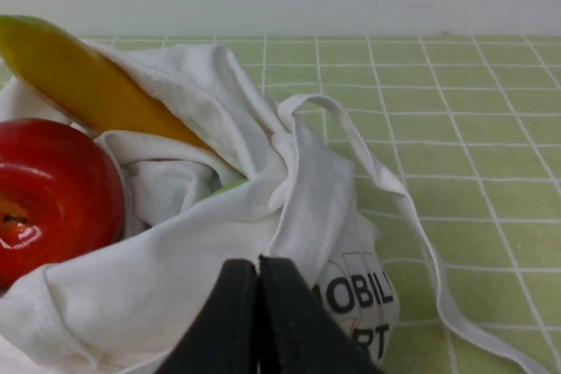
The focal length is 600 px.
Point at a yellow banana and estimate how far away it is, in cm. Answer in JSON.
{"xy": [87, 81], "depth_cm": 28.3}
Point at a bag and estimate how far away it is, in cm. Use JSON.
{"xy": [174, 276], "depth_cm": 23.0}
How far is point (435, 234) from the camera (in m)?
0.342
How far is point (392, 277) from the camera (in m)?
0.314
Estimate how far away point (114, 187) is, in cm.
27.5
